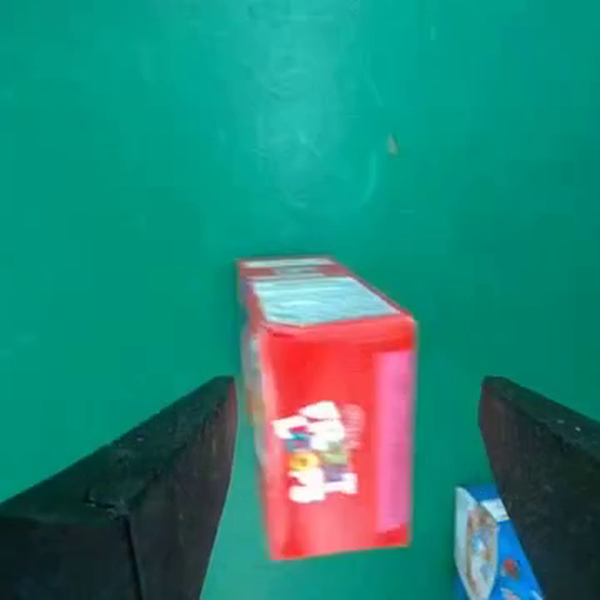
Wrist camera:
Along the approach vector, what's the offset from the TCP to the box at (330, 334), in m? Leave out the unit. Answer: 0.031
